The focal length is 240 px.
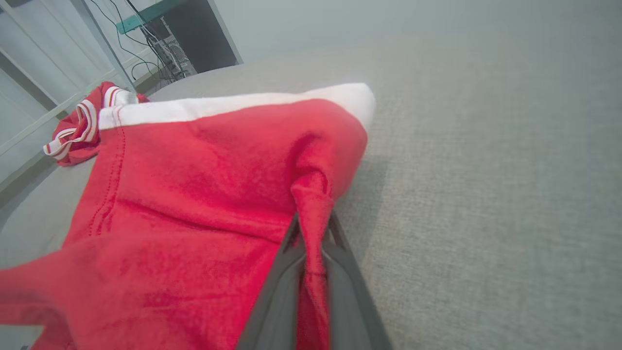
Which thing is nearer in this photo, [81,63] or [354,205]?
[354,205]

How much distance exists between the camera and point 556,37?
0.190 meters

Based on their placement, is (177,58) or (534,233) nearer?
(534,233)

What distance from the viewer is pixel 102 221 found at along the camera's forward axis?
0.146m

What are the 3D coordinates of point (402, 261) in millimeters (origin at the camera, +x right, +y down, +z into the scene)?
(43, 31, 110)

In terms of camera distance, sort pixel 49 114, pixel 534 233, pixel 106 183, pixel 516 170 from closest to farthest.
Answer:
pixel 534 233 → pixel 516 170 → pixel 106 183 → pixel 49 114

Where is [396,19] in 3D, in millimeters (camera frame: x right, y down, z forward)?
(203, -408, 548)

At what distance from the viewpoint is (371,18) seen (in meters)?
0.569

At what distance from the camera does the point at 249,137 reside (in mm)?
115

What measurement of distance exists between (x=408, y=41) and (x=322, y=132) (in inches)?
10.00

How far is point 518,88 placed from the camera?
0.516 ft

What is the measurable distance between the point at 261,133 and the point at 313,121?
0.026m

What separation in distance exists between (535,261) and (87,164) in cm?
49.1

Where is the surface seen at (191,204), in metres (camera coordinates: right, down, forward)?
(-0.066, 0.006, 0.134)

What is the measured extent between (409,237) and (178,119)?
0.469 ft

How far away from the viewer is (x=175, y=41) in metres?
1.256

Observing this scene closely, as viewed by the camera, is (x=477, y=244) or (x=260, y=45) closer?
(x=477, y=244)

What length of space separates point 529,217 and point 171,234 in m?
0.174

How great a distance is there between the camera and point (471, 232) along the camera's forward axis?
107 mm

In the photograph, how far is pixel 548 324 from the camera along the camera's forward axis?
0.080 metres

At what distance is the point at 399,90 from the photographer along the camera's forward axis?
0.198 meters

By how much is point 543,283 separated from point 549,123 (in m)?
0.098

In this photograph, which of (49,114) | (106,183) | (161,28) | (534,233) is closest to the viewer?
(534,233)
